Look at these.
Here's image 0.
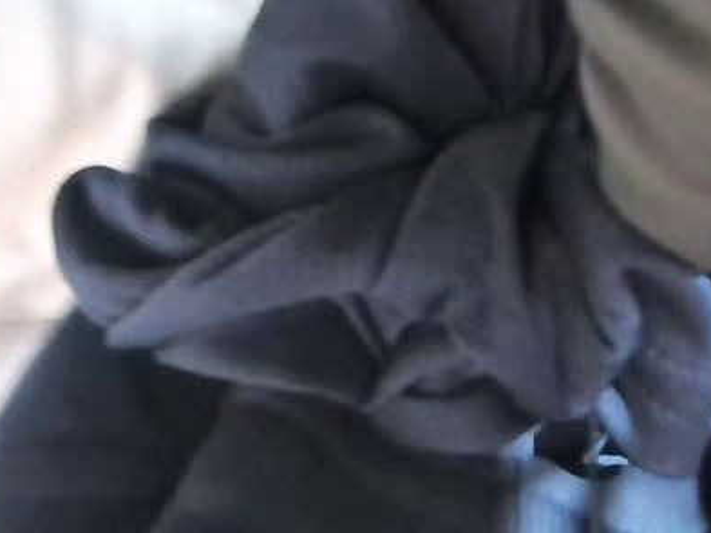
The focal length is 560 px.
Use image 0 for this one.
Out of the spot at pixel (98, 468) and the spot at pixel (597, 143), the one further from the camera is the spot at pixel (98, 468).
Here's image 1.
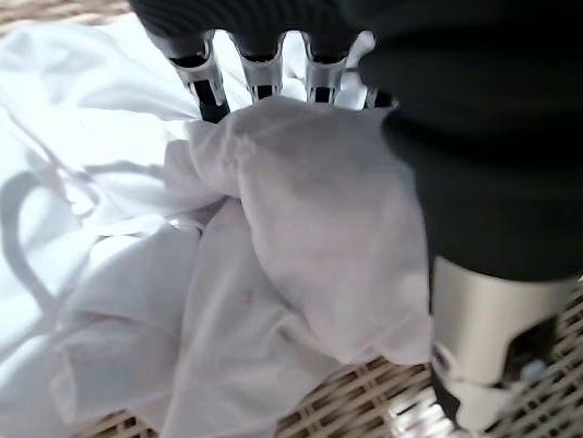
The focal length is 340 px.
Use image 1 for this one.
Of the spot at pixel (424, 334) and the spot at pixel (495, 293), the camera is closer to the spot at pixel (495, 293).
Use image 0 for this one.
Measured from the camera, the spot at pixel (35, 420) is 98 millimeters away.
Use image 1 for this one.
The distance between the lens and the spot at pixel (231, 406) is 119 millimeters.
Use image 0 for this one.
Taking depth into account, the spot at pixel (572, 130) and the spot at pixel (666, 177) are 14 millimeters apart.
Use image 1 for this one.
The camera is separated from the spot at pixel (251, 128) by 115 millimeters.
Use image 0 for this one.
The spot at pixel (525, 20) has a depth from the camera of 68 millimeters.
